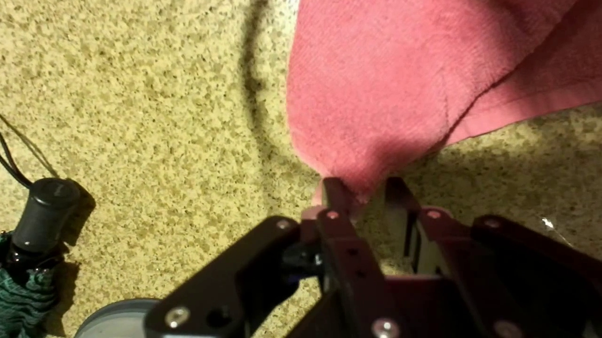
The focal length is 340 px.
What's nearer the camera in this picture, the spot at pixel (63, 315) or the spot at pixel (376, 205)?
the spot at pixel (376, 205)
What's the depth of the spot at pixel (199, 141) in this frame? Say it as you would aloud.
ten inches
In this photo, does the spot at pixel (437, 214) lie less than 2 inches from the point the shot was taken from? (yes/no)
no
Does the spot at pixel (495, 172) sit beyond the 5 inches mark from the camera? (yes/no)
yes
